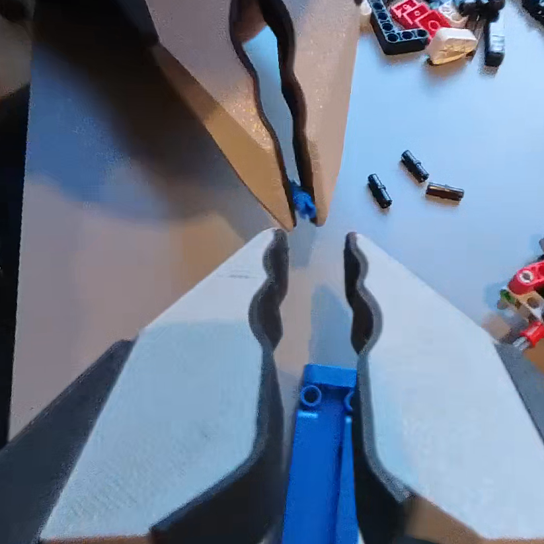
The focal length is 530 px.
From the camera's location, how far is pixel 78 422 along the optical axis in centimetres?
8.1

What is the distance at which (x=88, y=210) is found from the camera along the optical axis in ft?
0.77

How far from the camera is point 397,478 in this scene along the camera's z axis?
6.9cm

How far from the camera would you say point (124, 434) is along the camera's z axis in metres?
0.08

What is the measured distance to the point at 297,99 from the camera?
15.8cm

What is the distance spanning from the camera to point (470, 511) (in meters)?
0.06
